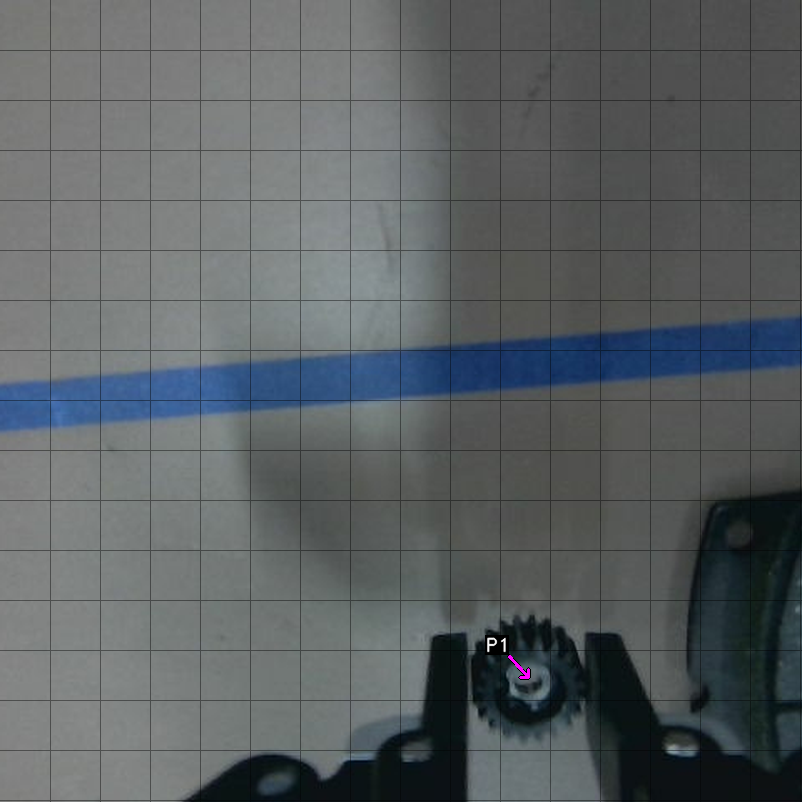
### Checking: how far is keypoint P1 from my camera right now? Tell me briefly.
Keypoint P1 appears at a camera distance of 151 mm.

